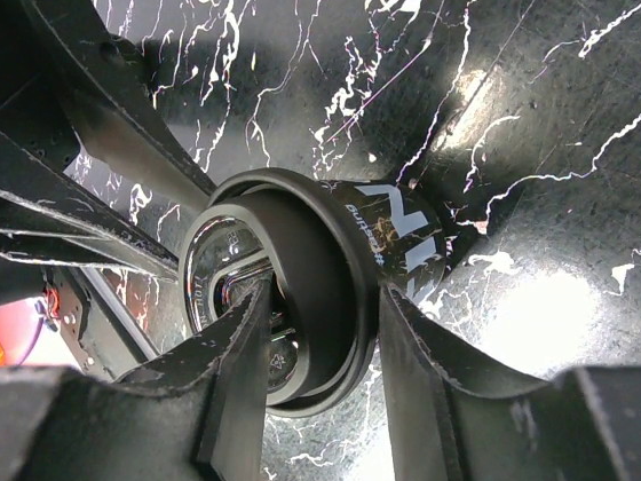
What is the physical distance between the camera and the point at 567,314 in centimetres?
18.9

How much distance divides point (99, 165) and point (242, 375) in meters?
0.406

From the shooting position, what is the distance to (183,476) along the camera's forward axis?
6.2 cm

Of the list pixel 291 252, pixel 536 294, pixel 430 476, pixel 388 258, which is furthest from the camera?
pixel 536 294

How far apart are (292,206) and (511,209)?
0.105 metres

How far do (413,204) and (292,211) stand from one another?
0.229 ft

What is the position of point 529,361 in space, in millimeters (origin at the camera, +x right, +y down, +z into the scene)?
(96, 56, 204)

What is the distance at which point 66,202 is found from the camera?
15.1 centimetres

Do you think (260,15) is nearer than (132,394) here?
No

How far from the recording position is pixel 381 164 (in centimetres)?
23.1

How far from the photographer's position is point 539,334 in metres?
0.198

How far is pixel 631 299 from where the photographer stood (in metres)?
0.173

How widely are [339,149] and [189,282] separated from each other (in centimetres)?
11.6

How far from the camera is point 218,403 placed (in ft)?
0.230

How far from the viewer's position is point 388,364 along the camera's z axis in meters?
0.116

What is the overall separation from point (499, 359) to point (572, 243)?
67 millimetres

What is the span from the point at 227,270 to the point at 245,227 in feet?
0.066

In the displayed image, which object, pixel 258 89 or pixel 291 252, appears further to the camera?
pixel 258 89

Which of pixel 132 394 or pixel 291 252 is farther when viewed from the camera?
pixel 291 252

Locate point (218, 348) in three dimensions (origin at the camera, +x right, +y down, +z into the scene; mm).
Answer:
(-20, 22, 91)

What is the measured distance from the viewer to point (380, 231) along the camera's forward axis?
0.522 ft

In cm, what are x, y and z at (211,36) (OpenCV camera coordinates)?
(-7.2, -13.4, 29.2)

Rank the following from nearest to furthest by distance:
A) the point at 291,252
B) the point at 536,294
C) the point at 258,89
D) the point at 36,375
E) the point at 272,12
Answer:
1. the point at 36,375
2. the point at 291,252
3. the point at 536,294
4. the point at 272,12
5. the point at 258,89
